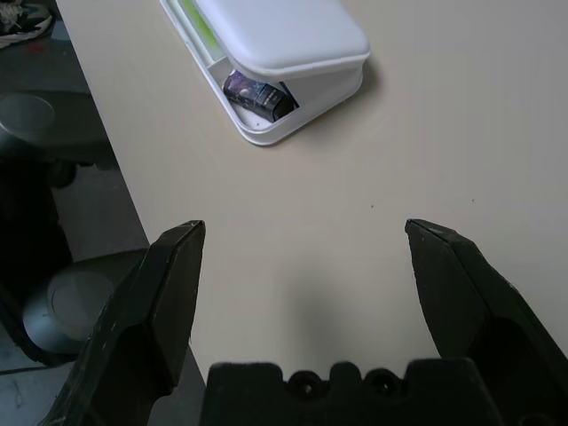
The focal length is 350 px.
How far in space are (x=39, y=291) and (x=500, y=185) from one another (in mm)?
395

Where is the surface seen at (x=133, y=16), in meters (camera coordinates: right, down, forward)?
(-0.111, -0.149, 0.263)

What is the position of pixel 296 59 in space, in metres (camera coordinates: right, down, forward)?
(0.009, -0.080, 0.182)

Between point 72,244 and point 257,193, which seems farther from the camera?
point 72,244

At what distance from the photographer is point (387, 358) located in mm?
176

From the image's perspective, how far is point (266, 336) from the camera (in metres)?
0.189

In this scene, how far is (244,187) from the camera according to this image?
21.4cm

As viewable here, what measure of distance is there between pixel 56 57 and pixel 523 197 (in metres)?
1.514

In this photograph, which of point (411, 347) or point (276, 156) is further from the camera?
point (276, 156)

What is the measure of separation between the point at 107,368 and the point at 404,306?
0.153m

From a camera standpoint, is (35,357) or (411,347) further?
(35,357)

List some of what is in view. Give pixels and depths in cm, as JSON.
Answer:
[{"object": "dark block", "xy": [258, 94], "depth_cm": 21.6}]

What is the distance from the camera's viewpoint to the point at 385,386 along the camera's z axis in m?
0.062

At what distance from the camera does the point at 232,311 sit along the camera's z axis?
19.6 centimetres

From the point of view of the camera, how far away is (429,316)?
104 millimetres

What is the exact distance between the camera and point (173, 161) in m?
0.227

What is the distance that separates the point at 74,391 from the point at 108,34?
278mm

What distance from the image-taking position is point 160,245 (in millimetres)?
99
